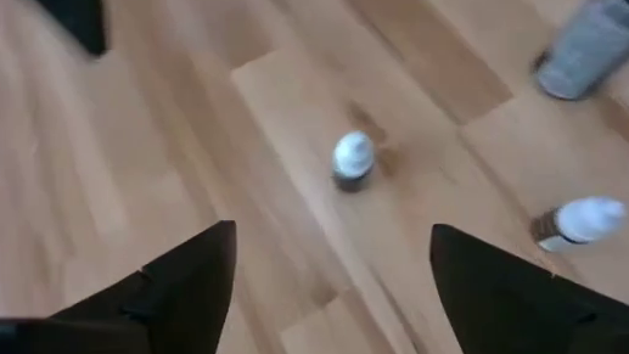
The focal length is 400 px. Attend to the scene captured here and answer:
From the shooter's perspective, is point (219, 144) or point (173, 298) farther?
point (219, 144)

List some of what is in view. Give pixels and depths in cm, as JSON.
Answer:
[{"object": "small white-capped food coloring bottle", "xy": [353, 161], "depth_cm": 17.5}, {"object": "larger grey bottle", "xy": [589, 37], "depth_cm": 18.4}]

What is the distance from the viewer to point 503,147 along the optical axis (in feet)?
0.698

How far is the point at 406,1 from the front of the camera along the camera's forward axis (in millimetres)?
250

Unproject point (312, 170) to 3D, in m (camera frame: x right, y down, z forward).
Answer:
(-0.001, -0.003, 0.213)

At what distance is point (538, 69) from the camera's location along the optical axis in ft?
0.731

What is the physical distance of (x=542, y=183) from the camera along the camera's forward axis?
0.673 feet

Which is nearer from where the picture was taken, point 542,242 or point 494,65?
point 542,242

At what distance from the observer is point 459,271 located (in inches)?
3.64

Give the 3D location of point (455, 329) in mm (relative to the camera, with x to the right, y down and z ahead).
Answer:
(34, 36, 95)

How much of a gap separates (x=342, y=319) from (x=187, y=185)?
0.107m

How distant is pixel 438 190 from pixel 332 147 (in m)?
0.060

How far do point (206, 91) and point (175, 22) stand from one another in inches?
2.31

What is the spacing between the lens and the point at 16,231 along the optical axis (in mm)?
208

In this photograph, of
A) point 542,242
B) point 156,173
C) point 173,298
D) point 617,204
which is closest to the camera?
point 173,298

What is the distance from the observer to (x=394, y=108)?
0.224 m

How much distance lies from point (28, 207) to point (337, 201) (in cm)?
17.1

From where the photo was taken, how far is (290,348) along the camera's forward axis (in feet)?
0.599
